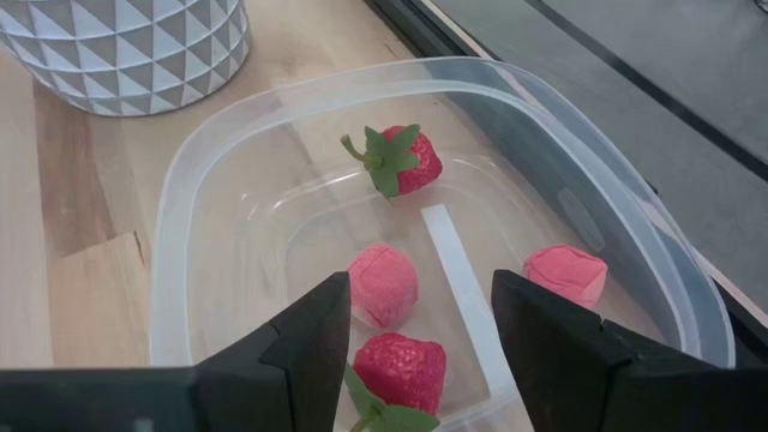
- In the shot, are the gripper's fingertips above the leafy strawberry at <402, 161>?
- no
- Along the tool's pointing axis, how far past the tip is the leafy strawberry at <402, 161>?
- 6.9 centimetres
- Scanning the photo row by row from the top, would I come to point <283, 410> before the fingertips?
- no
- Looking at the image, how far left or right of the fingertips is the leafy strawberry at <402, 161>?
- left by 0.3 centimetres
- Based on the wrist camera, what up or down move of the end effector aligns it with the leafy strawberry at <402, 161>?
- up by 2.0 centimetres
